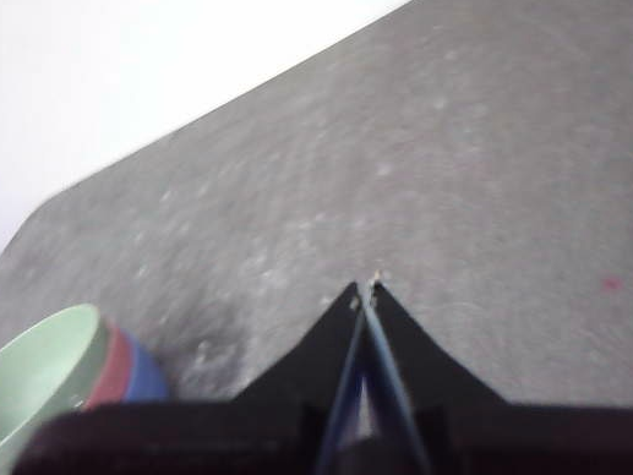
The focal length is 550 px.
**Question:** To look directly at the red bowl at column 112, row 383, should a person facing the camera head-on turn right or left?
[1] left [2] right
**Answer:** 2

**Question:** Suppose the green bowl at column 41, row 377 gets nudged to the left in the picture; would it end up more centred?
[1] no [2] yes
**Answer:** 1

